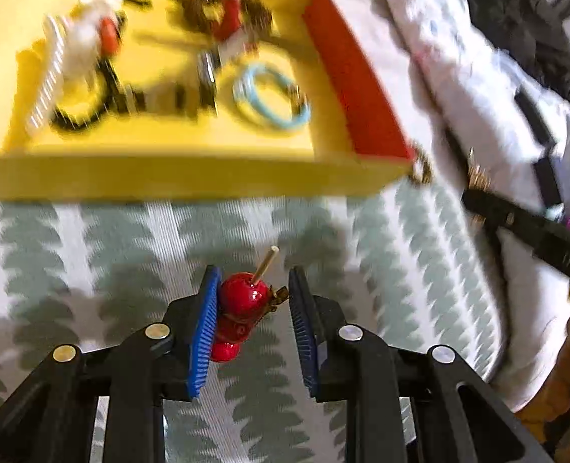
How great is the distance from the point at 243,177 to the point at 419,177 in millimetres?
209

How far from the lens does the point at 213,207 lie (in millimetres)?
205

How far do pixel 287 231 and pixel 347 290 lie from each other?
0.218 ft

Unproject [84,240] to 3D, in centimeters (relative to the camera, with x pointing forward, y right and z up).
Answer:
(17.0, -12.8, -0.9)

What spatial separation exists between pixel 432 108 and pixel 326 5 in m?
0.207

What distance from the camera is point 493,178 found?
32.6 cm

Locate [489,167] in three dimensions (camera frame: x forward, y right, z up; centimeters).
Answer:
(33.0, 26.4, 7.2)

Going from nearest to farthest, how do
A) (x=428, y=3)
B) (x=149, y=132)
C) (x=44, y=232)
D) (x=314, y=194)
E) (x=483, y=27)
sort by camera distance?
(x=44, y=232), (x=149, y=132), (x=314, y=194), (x=428, y=3), (x=483, y=27)

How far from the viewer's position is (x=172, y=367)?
0.229ft

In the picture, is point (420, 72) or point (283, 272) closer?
point (283, 272)

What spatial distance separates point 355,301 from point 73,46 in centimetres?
29.0

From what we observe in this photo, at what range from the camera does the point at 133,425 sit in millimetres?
48

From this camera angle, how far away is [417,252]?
0.276 m

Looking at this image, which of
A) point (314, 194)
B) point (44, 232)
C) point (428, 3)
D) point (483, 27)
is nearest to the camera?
point (44, 232)

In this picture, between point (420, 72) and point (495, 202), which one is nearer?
point (495, 202)

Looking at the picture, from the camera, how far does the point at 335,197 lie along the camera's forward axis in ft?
0.776

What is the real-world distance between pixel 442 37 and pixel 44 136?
523 mm

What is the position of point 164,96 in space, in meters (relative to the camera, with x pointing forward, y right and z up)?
(0.191, -0.084, 0.094)

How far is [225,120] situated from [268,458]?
0.824ft

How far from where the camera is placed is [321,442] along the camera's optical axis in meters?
0.196

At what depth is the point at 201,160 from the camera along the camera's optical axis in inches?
5.97

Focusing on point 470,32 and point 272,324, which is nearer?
point 272,324

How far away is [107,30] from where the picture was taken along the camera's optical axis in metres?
0.168
